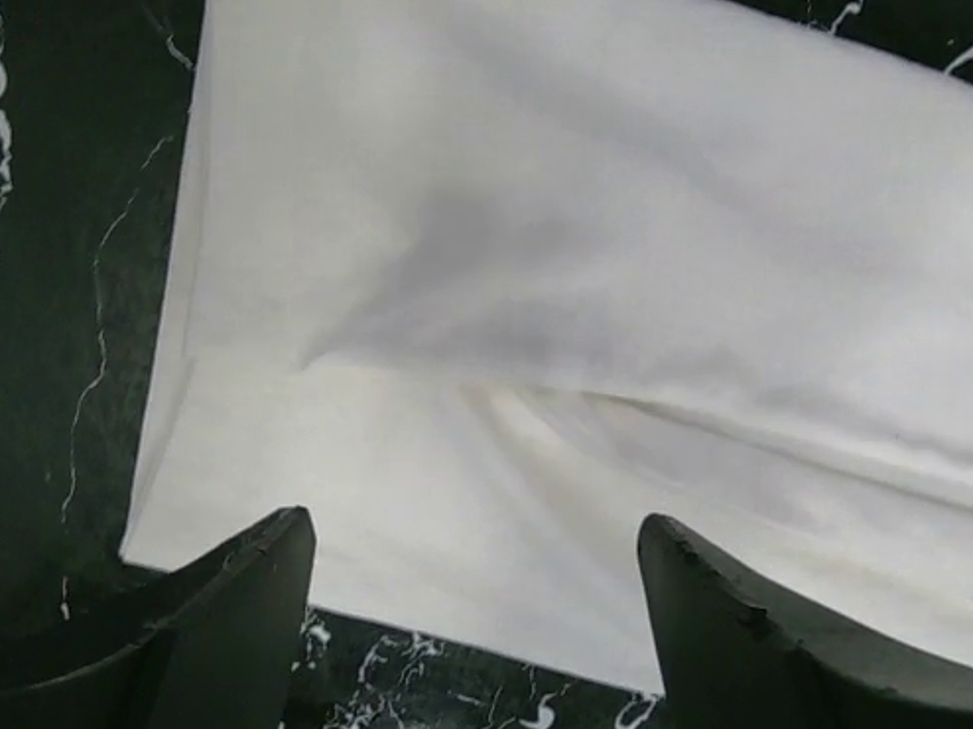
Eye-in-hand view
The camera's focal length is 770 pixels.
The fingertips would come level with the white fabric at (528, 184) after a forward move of 5.0 inches.
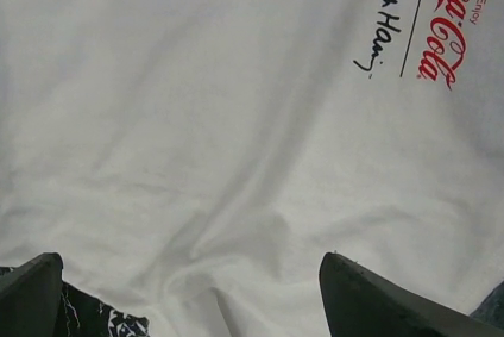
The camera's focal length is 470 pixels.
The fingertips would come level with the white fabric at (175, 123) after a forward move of 7.1 inches.
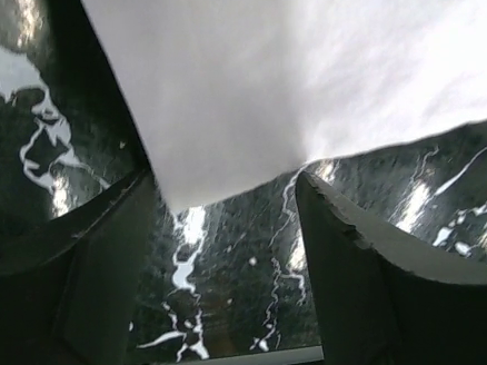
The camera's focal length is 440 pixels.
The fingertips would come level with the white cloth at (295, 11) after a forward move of 0.9 inches.
